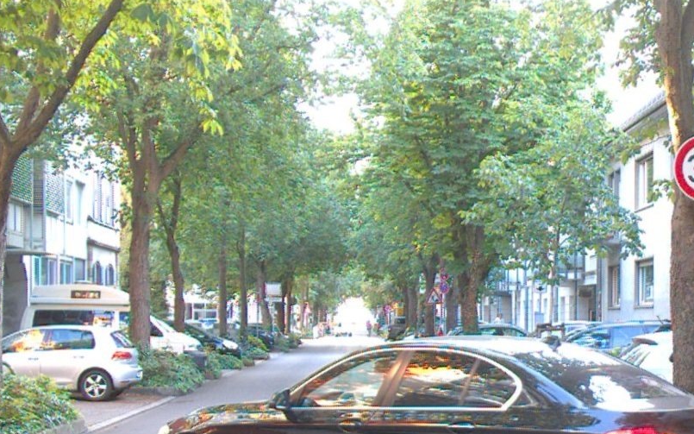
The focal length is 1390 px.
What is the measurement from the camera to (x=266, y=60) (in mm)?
33315

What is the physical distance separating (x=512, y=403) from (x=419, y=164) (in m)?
34.3

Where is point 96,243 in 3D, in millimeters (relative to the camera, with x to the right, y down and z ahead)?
(-9951, 1075, 58159)

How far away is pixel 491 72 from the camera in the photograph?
39441 mm

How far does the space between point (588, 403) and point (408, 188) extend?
4058cm

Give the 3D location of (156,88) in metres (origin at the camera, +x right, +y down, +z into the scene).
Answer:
(-4.25, -2.75, 32.77)

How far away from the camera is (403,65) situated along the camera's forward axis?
121 ft

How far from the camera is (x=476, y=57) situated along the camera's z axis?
36.1 metres

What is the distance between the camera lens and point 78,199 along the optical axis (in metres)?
56.3

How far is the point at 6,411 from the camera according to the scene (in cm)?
1854

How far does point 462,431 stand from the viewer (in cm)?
886

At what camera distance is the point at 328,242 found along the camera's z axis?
7918cm

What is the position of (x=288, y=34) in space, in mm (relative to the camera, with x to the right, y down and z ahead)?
(-1303, -3980, 33027)

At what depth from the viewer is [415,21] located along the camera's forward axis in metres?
31.6
